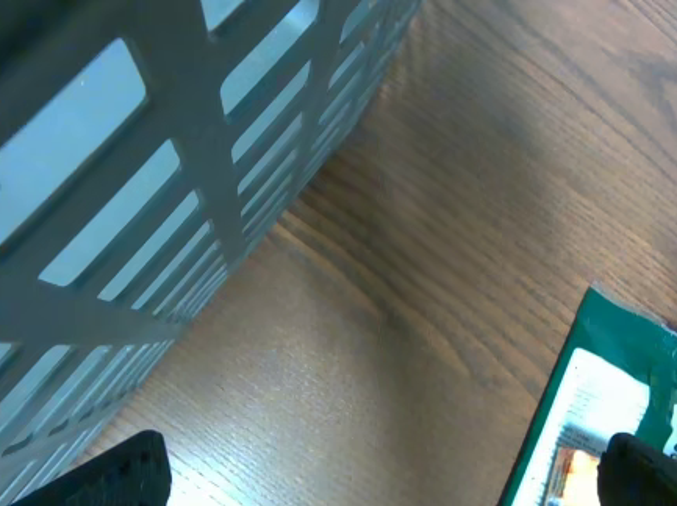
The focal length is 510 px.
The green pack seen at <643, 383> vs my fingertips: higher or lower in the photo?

higher

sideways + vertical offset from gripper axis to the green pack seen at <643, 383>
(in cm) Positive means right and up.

15.8, -11.5

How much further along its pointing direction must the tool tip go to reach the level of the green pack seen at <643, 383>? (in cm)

17.5

